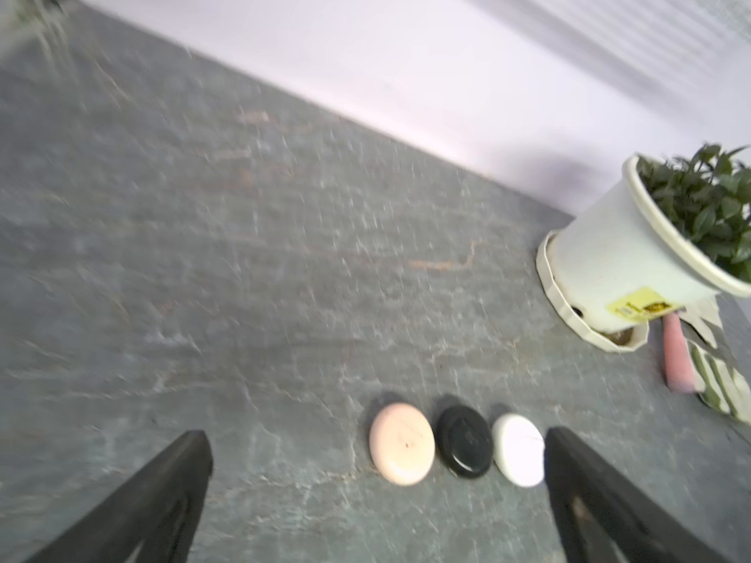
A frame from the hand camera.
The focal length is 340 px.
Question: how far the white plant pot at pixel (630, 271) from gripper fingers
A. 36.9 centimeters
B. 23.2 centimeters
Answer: A

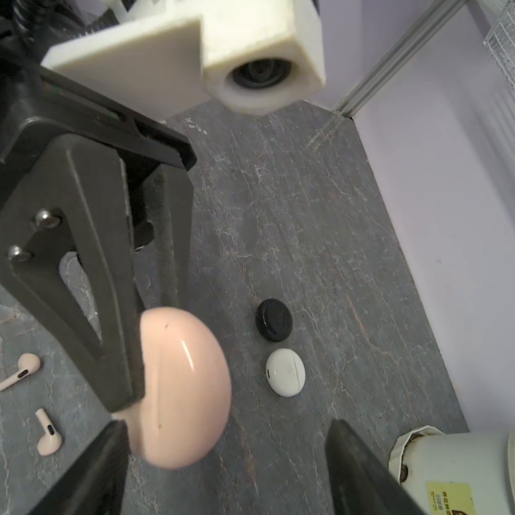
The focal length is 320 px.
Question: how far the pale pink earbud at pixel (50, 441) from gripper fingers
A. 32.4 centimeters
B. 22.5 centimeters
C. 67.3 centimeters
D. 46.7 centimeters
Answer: B

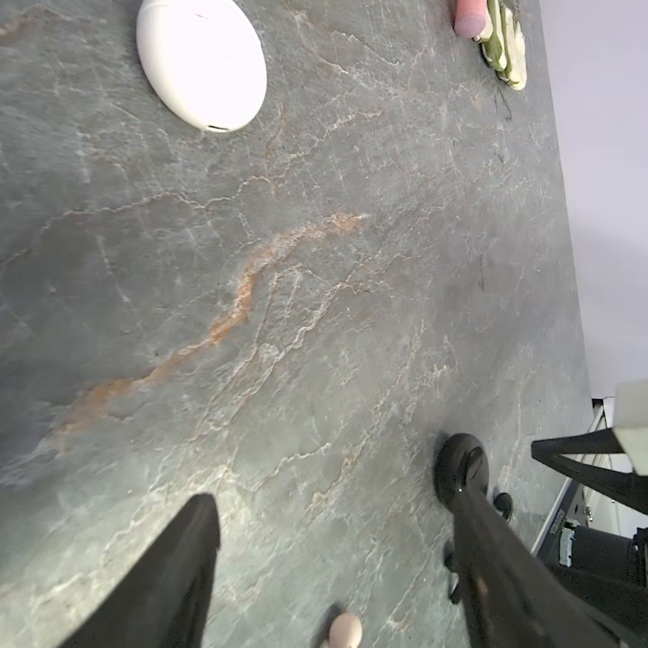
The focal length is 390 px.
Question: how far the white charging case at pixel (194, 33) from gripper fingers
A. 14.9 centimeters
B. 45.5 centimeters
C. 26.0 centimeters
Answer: A

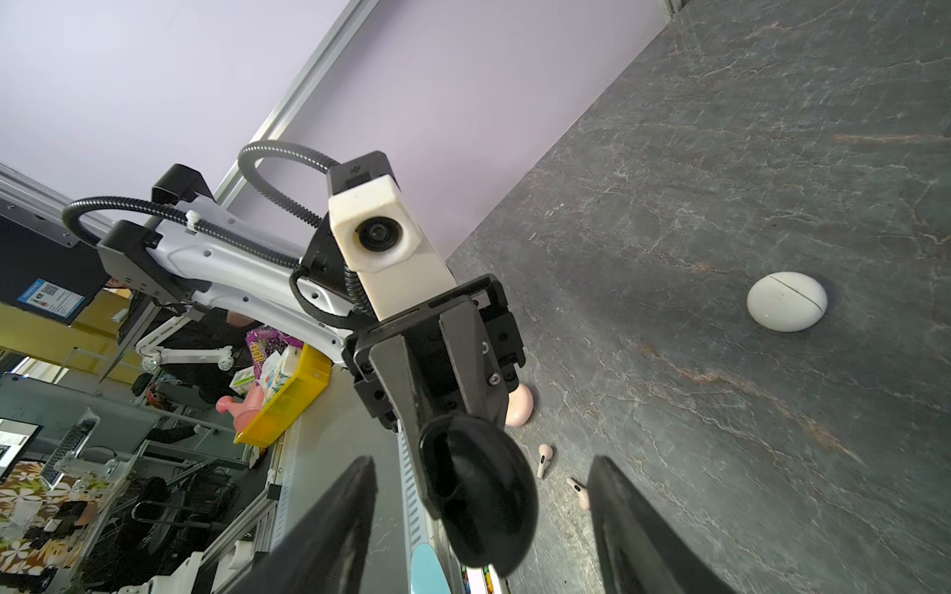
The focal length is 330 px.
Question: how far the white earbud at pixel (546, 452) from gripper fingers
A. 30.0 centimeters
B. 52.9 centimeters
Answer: A

